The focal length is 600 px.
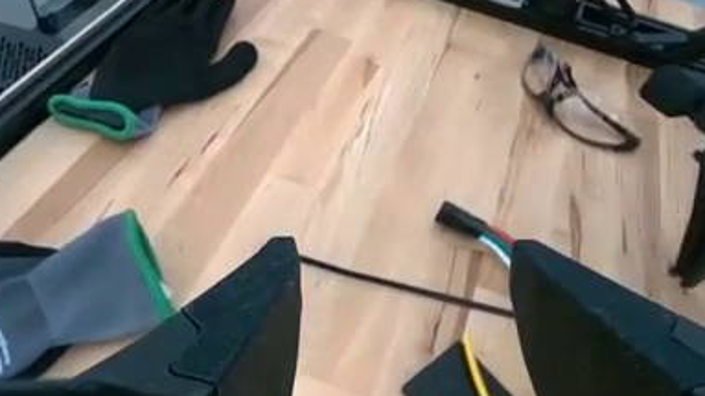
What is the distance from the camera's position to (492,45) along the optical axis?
0.619 m

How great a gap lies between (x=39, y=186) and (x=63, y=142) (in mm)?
44

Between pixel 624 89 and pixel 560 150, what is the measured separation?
5.41 inches

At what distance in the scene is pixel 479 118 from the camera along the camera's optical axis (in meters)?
0.540

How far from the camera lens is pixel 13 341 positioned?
344mm

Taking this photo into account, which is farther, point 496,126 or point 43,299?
point 496,126

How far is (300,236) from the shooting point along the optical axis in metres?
0.430

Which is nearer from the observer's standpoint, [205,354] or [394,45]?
[205,354]

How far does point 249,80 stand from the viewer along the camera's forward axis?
52.9cm

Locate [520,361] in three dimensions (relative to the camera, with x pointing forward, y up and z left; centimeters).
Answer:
(39.3, -10.6, -10.9)

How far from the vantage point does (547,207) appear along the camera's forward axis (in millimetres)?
483

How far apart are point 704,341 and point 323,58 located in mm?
524

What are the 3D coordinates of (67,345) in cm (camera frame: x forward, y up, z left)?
(35.2, -8.5, 16.6)

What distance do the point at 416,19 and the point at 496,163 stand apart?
0.209 metres

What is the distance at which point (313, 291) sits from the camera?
404 mm

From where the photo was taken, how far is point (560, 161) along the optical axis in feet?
1.709

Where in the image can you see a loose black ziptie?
(400, 288)

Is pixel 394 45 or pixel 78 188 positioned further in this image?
pixel 394 45
